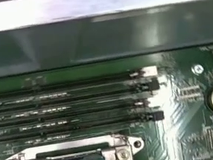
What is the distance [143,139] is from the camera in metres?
0.220

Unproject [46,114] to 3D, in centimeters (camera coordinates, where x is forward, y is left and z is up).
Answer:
(20.8, 4.3, -2.5)

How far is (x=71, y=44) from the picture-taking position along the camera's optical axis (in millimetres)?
151

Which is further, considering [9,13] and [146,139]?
[146,139]

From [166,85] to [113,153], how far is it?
6.3 centimetres

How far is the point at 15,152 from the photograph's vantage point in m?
0.204

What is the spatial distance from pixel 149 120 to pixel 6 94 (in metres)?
0.106

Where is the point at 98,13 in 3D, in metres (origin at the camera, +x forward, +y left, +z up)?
(0.066, 0.002, 0.014)

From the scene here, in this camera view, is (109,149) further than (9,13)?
Yes

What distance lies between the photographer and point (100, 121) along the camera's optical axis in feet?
0.700

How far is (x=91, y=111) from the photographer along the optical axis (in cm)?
21.3

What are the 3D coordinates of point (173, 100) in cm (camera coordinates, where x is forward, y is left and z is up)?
(22.7, -4.9, -1.5)

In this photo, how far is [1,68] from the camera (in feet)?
0.605

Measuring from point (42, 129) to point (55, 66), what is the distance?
46 mm

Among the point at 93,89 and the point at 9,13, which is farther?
the point at 93,89

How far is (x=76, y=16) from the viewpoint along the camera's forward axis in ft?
0.215

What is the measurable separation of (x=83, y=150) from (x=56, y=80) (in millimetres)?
54

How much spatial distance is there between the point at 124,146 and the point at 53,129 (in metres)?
0.052

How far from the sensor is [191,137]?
8.91 inches

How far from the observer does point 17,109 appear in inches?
8.08

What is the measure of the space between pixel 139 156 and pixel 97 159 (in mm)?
32
